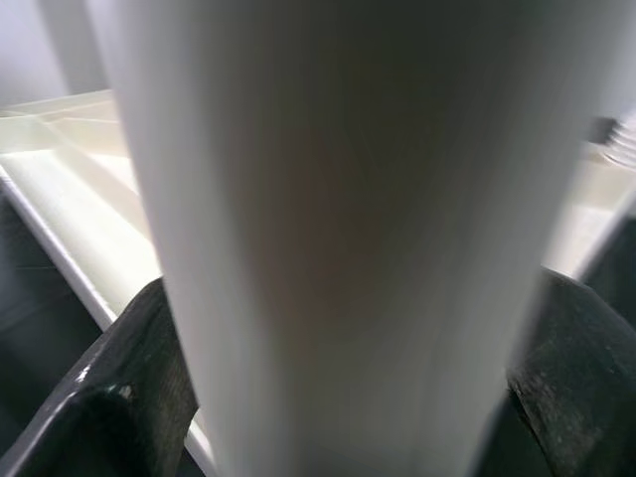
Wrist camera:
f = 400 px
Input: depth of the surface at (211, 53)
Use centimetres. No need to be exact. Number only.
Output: 5
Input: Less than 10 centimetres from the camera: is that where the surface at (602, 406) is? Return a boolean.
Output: True
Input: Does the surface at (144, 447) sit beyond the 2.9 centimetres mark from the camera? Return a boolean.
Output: True
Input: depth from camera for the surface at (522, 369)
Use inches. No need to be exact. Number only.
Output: 3
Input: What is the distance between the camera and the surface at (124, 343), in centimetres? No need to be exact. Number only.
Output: 6
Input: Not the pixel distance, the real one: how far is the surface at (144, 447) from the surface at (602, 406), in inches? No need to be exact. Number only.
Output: 3
